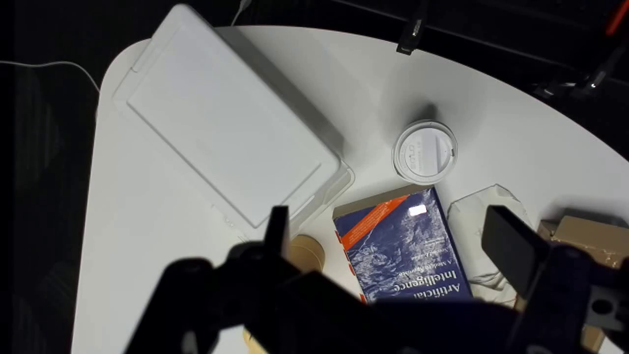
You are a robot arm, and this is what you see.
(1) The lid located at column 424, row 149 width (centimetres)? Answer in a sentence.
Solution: The span of the lid located at column 424, row 149 from edge to edge is 9 cm.
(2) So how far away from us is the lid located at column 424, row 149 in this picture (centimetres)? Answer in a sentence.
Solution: The camera sees the lid located at column 424, row 149 at a depth of 51 cm.
